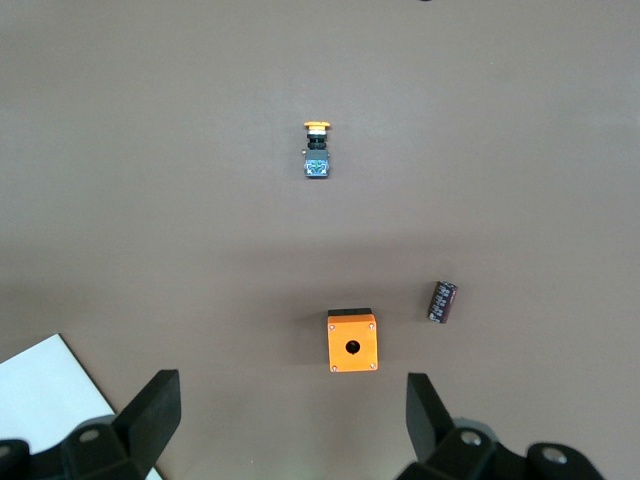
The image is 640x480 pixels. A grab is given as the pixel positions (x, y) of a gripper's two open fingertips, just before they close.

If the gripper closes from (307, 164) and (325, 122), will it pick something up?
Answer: No

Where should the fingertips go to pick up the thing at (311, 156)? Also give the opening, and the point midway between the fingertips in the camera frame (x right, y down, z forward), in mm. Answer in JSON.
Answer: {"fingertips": [[300, 150], [334, 150]], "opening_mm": 51, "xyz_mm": [-8, -138, 585]}

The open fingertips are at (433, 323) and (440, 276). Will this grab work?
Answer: Yes

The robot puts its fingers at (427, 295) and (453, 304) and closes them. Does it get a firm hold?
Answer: Yes

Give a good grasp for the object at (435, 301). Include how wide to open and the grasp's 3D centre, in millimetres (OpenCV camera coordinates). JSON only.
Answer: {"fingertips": [[424, 293], [457, 303]], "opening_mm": 57, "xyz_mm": [191, 91, 622]}

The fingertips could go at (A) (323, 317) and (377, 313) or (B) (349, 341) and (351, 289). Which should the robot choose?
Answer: A

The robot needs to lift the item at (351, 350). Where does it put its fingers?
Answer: [[323, 340], [380, 336]]

